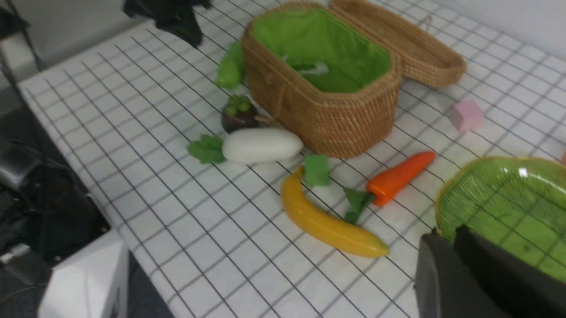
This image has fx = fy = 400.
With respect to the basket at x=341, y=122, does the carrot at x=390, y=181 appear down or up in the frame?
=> down
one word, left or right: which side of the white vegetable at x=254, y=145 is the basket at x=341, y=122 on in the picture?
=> right
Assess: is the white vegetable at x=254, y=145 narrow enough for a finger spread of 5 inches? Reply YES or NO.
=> YES
